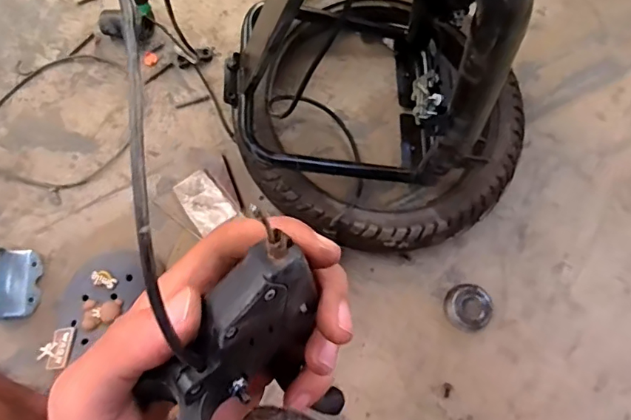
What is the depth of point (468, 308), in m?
0.59
